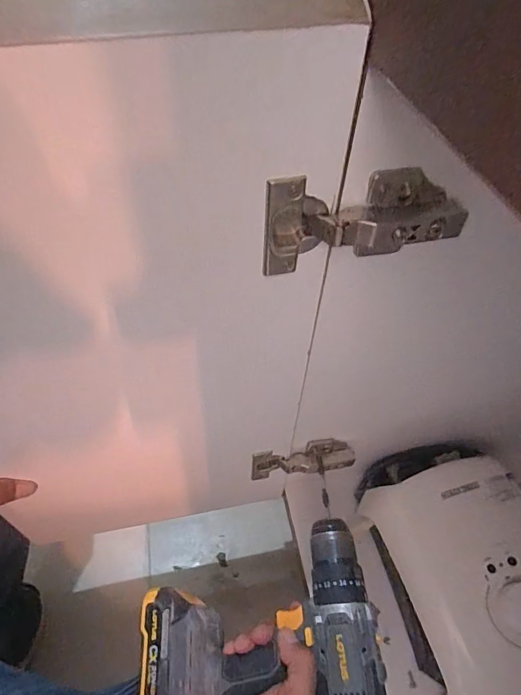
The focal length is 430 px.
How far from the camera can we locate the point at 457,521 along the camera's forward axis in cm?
44.0

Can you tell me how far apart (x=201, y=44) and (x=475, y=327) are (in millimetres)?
366

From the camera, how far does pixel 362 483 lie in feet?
1.809

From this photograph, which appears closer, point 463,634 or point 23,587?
point 463,634

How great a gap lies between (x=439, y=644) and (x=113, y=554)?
1.635 ft

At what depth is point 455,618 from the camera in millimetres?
405

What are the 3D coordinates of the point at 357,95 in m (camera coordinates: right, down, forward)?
(0.047, -0.121, 0.236)

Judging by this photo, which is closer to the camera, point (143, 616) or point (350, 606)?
point (350, 606)

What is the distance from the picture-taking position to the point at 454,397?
506mm

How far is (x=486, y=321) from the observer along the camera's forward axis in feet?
1.486

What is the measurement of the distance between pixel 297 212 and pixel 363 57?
7.6cm

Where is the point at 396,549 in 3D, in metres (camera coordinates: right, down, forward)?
(0.151, 0.226, 0.459)

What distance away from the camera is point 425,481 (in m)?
0.464

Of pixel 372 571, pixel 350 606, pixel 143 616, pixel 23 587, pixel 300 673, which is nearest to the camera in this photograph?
pixel 300 673

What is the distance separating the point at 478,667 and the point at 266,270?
1.372ft

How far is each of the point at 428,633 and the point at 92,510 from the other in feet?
1.275

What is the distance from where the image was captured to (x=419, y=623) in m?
0.422

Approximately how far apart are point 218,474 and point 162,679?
0.678 feet

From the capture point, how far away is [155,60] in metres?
0.206

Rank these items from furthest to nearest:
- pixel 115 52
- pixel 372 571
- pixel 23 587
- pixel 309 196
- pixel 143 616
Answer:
pixel 23 587 > pixel 372 571 > pixel 143 616 > pixel 309 196 > pixel 115 52

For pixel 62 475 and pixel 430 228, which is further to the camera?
pixel 62 475

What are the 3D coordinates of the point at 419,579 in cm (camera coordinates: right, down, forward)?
(17.0, 24.9, 43.7)

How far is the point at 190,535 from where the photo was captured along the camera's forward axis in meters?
0.694
